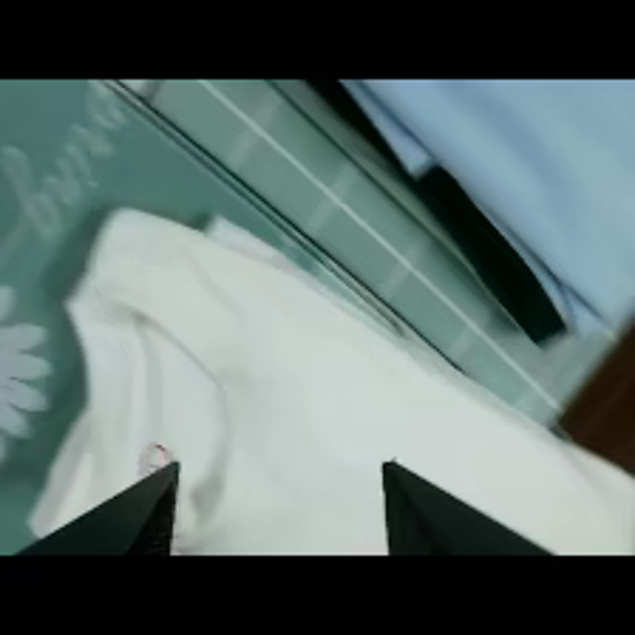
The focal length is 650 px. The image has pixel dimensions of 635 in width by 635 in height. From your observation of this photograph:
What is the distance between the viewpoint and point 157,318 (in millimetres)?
392

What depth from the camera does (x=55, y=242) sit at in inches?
14.92

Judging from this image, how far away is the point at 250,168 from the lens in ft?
1.272

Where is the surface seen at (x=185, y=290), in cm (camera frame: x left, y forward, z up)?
(5.4, 39.1, 3.8)

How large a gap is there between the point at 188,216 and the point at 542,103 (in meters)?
0.217

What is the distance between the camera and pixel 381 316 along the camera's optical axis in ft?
1.363

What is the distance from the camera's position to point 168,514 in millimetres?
179

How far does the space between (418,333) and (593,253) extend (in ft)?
0.378

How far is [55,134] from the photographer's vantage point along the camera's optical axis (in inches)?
14.54

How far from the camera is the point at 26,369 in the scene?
1.280 ft

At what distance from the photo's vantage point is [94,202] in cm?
37.8

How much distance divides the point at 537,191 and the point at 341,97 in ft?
0.421

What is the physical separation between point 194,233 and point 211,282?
30 millimetres

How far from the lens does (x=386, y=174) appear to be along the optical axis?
0.399m

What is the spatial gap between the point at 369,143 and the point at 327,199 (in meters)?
0.042

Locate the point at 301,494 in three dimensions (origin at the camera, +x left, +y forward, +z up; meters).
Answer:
(-0.017, 0.428, -0.093)

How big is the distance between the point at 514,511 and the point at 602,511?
0.230ft

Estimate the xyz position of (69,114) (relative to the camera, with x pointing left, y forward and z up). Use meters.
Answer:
(0.117, 0.368, 0.135)
